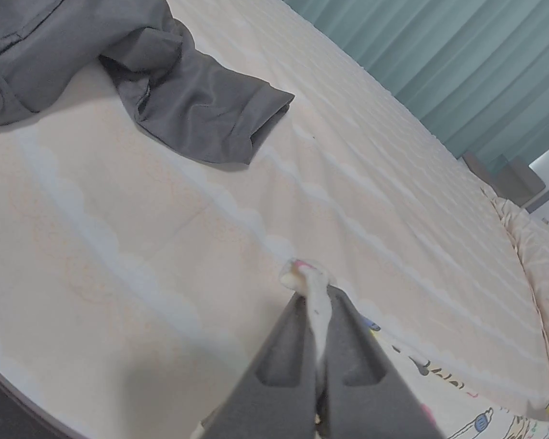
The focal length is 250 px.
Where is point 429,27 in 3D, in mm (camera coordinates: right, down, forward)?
(720, -891, 797)

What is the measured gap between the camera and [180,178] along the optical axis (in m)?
0.166

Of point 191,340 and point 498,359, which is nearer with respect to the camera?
point 191,340

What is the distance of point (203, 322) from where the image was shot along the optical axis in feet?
0.426

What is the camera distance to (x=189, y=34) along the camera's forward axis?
0.693 ft

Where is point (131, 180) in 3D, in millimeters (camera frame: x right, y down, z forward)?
(-89, -20, 146)

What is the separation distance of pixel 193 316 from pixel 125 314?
0.109 feet

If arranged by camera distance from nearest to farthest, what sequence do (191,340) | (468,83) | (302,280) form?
(302,280)
(191,340)
(468,83)

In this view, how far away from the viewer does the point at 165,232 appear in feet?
0.471

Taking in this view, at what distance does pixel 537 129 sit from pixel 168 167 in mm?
1727

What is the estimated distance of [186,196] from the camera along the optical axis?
162mm

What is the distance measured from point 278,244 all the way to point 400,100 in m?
1.278

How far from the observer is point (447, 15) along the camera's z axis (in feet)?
2.373

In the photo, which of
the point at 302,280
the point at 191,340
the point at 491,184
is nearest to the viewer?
the point at 302,280

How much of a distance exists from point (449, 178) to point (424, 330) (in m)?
0.553

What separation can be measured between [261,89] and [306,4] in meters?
1.195

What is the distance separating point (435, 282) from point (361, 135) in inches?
10.10

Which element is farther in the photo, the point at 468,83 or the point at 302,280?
the point at 468,83

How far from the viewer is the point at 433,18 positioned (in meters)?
0.759

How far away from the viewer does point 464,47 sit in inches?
30.92

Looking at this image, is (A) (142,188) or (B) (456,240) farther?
(B) (456,240)

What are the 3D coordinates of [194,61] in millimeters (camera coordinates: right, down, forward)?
(-81, -143, 201)

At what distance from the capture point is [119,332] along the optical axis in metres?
0.107
